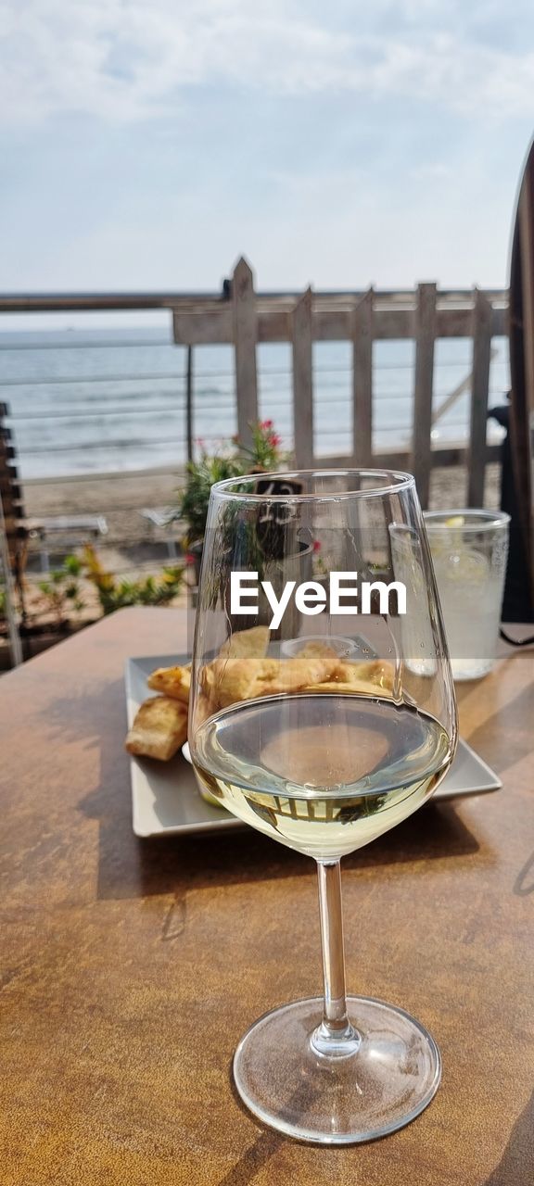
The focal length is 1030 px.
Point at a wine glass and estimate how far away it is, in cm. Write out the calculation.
Location: (323, 754)
Edges: (313, 474), (342, 1139)
Apparent size = sqrt((342 - 313)**2 + (1139 - 474)**2) = 666 px
Physical size ~ 24.7 cm
Distance from the camera = focal length * physical size / apparent size = 1030 * 24.7 / 666 = 38.2 cm
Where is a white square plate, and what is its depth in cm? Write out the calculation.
Location: (185, 801)
Edges: (132, 769), (499, 787)
Apparent size = sqrt((499 - 132)**2 + (787 - 769)**2) = 367 px
Physical size ~ 18.3 cm
Distance from the camera = focal length * physical size / apparent size = 1030 * 18.3 / 367 = 51.4 cm
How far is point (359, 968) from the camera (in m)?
0.432
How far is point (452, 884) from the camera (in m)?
0.468
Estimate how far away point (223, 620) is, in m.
0.389
